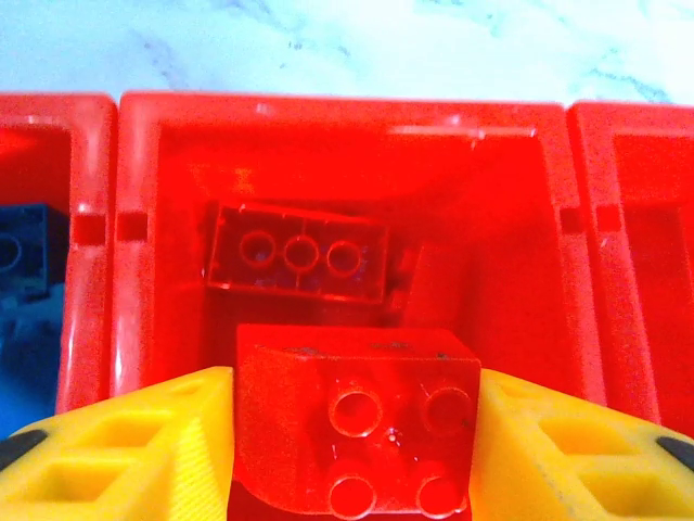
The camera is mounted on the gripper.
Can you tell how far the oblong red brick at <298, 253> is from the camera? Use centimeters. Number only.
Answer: 15.9
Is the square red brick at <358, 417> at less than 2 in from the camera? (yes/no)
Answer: no
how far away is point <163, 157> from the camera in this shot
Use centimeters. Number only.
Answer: 10.4
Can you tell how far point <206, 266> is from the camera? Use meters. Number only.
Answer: 0.150
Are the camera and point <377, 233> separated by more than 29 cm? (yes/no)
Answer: no
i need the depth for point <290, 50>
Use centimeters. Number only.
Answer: 19.7
